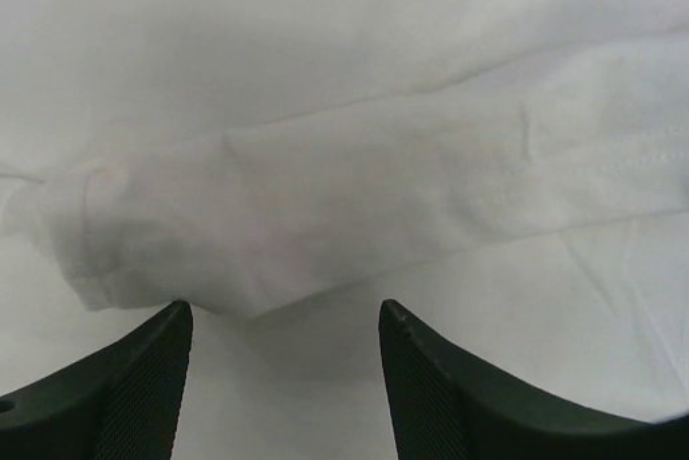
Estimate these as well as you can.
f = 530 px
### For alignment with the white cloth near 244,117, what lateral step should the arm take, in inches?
left 0.5 inches

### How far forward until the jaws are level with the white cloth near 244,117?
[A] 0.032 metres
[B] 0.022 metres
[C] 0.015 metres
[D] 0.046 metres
D

